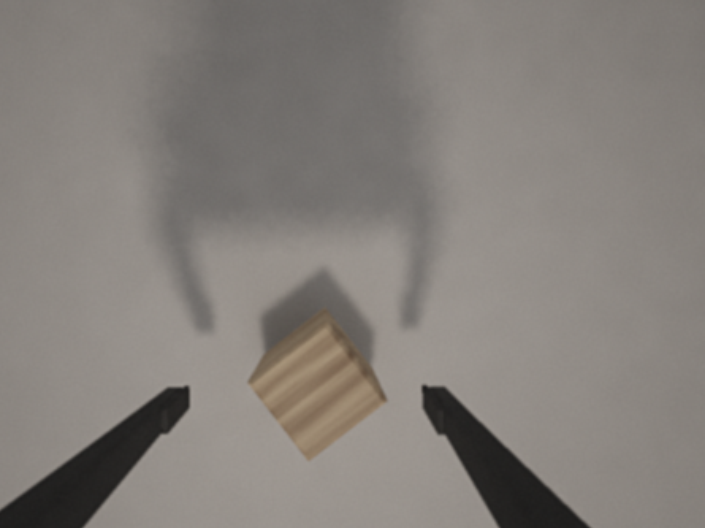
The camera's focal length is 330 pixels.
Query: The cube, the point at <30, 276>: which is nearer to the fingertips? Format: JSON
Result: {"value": "cube"}
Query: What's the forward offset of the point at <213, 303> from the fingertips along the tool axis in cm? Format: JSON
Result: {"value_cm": 3.9}
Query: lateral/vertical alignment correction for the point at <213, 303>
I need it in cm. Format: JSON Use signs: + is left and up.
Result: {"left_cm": 4.8, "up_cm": 2.7}
